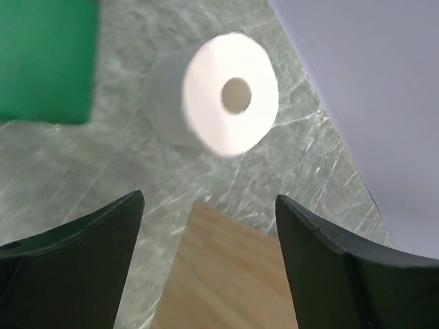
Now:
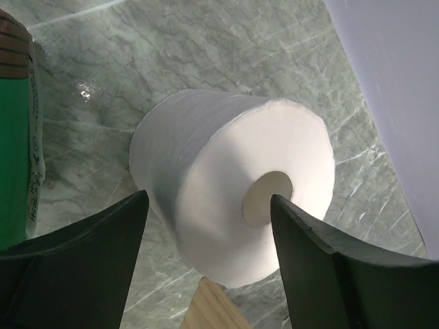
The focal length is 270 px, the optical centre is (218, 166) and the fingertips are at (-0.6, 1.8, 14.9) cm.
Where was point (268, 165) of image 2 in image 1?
[235, 73]
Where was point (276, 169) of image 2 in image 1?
[240, 77]
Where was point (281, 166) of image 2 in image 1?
[243, 76]
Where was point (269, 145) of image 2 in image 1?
[234, 60]
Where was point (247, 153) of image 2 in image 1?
[222, 61]
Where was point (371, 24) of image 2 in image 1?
[300, 15]
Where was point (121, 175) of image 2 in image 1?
[137, 106]
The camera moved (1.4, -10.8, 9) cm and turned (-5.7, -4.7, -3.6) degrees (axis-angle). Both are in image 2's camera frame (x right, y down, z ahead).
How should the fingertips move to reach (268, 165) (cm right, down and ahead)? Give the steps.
Same point in image 1: (235, 73)
Lens distortion: small
With the camera's turn undone = (235, 73) rotated by (5.7, 4.7, 3.6) degrees = (266, 43)
Disparity in y = 43 - 165 = -122 px
Pixels from centre = 43 - 166 = -123 px
Depth = (focal length · move down - pixels from centre · move ahead) / disparity = (270 · (-10.8) - (-123) · 9) / (-122) = (-2916 - (-1107)) / (-122) = -1809 / (-122) = 14.8 cm
Right of the camera = (x - centre x) · depth / focal length = (268 - 218) · 14.8 / 270 = 2.7 cm
Down from the camera = (y - centre y) · depth / focal length = (165 - 166) · 14.8 / 270 = -0.1 cm
Offset = (right, down, depth) - fingertips = (2.7, -0.1, 14.8) - (-0.6, 1.8, 14.9) = (3.3, -1.9, -0.1) cm
Would closing now pinch that exact spot? maybe
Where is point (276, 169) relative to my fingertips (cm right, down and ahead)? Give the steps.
Same point in image 1: (240, 77)
Lens distortion: small
With the camera's turn undone = (240, 77) rotated by (5.7, 4.7, 3.6) degrees = (271, 47)
Disparity in y = 47 - 169 = -122 px
Pixels from centre = 47 - 166 = -119 px
Depth = (focal length · move down - pixels from centre · move ahead) / disparity = (270 · (-10.8) - (-119) · 9) / (-122) = (-2916 - (-1071)) / (-122) = -1845 / (-122) = 15.1 cm
Right of the camera = (x - centre x) · depth / focal length = (276 - 218) · 15.1 / 270 = 3.2 cm
Down from the camera = (y - centre y) · depth / focal length = (169 - 166) · 15.1 / 270 = 0.2 cm
Offset = (right, down, depth) - fingertips = (3.2, 0.2, 15.1) - (-0.6, 1.8, 14.9) = (3.8, -1.6, 0.2) cm
Would closing now pinch that exact spot? maybe
